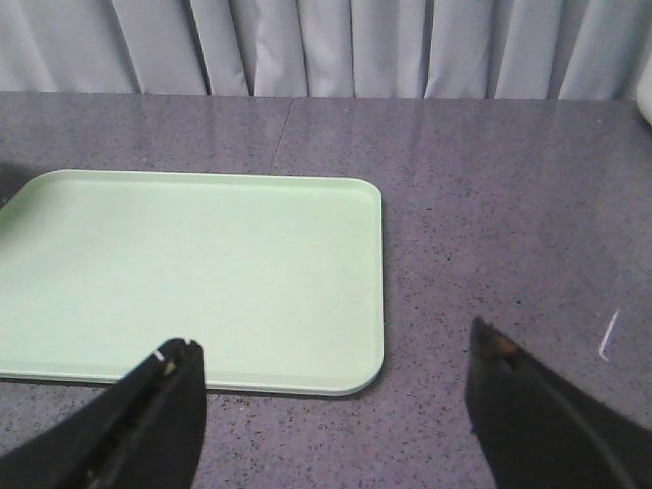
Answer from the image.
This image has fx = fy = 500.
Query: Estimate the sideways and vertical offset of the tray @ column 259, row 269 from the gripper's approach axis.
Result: Left by 2.4in, down by 4.4in.
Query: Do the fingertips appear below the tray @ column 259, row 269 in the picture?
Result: Yes.
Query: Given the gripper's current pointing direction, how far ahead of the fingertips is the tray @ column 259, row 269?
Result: 11.8in.
